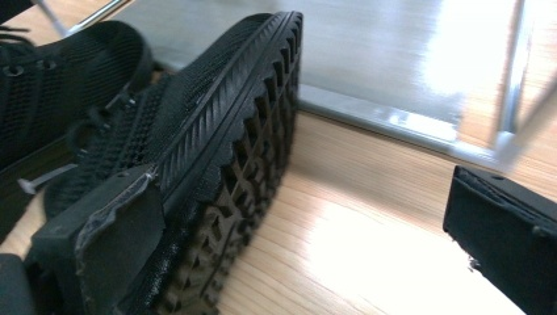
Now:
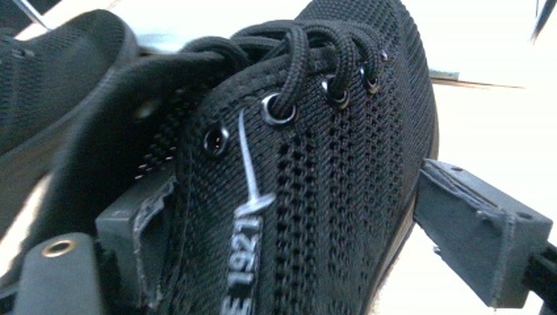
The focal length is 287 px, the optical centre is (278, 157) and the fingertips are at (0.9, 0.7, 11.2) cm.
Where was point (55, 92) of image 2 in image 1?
[73, 104]
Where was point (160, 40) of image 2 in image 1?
[174, 56]
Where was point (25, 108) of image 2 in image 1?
[42, 118]
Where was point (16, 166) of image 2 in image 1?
[18, 175]
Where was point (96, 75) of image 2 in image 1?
[113, 89]
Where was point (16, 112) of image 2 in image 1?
[33, 121]
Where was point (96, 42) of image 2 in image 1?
[116, 56]
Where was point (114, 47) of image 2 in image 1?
[132, 62]
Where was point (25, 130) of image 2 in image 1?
[38, 138]
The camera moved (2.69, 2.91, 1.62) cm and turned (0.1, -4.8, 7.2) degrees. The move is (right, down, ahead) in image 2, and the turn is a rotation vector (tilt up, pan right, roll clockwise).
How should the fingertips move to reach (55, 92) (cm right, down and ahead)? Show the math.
Match in image 1: (73, 104)
Lens distortion: small
With the camera's turn undone = (73, 104) rotated by (-0.1, 4.8, -7.2) degrees = (103, 131)
Parallax in x = 103 - 55 = 48 px
Pixels from centre = 103 - 278 = -175 px
Depth = (focal length * move right - pixels from centre * move ahead) / parallax = (287 * 2.69 - (-175) * 1.62) / 48 = (772.03 - (-283.5)) / 48 = 1055.53 / 48 = 22.0 cm
Right of the camera ≈ -17.2 cm
Down from the camera ≈ -5.1 cm
Offset = (right, down, depth) - fingertips = (-17.2, -5.1, 22.0) - (0.9, 0.7, 11.2) = (-18.1, -5.8, 10.8) cm
Between the fingers? no
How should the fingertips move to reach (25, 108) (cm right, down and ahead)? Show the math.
Match in image 1: (42, 118)
Lens distortion: small
With the camera's turn undone = (42, 118) rotated by (-0.1, 4.8, -7.2) degrees = (77, 147)
Parallax in x = 77 - 25 = 52 px
Pixels from centre = 77 - 278 = -201 px
Depth = (focal length * move right - pixels from centre * move ahead) / parallax = (287 * 2.69 - (-201) * 1.62) / 52 = (772.03 - (-325.62)) / 52 = 1097.65 / 52 = 21.1 cm
Right of the camera ≈ -18.8 cm
Down from the camera ≈ -3.7 cm
Offset = (right, down, depth) - fingertips = (-18.8, -3.7, 21.1) - (0.9, 0.7, 11.2) = (-19.7, -4.4, 9.9) cm
Between the fingers? no
